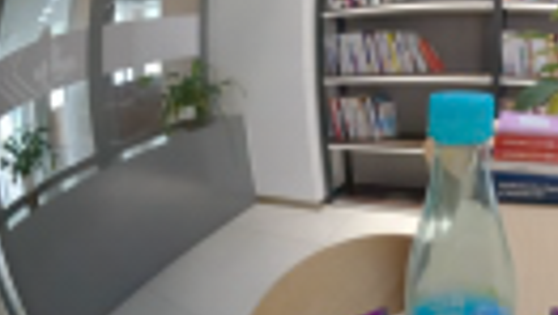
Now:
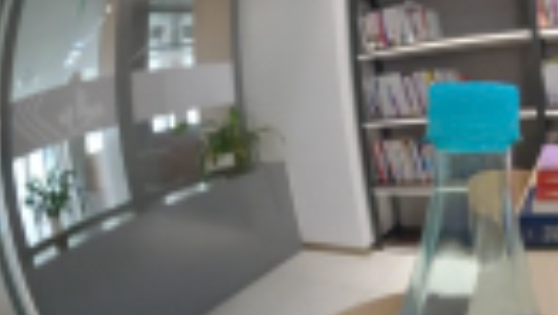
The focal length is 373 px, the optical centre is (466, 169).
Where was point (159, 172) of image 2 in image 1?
[121, 125]
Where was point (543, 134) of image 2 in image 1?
[498, 99]
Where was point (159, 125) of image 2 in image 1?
[119, 77]
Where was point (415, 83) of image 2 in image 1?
[376, 43]
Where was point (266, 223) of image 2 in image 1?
[222, 176]
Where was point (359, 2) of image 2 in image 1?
out of view
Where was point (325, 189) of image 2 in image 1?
[281, 144]
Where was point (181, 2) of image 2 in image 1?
out of view
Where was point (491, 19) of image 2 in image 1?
out of view
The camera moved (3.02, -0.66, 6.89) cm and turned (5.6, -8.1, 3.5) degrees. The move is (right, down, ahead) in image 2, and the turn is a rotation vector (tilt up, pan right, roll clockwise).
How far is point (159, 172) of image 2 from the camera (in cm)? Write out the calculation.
In image 1: (121, 125)
Lens distortion: too large to triangulate
Depth ≈ 160.2 cm
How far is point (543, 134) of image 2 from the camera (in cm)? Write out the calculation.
In image 1: (498, 99)
Lens distortion: small
Corrected for the turn = (498, 99) rotated by (-5.6, 8.1, -3.5) degrees = (548, 132)
Shift in x = 548 - 543 = 5 px, too small to triangulate
Depth ≈ 196.4 cm
